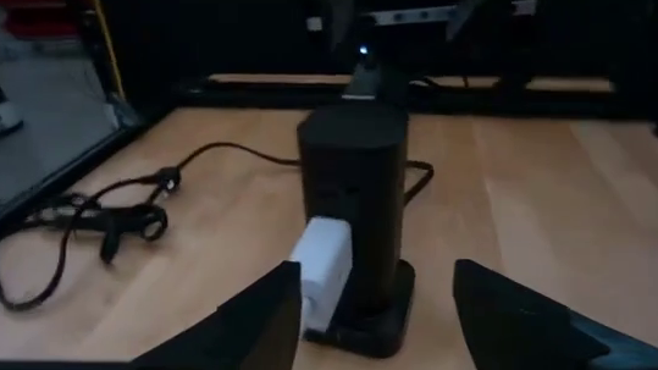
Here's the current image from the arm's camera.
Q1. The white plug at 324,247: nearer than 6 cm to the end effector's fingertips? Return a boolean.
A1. false

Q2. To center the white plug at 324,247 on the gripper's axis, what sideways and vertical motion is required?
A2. left 1.8 cm, then down 3.2 cm

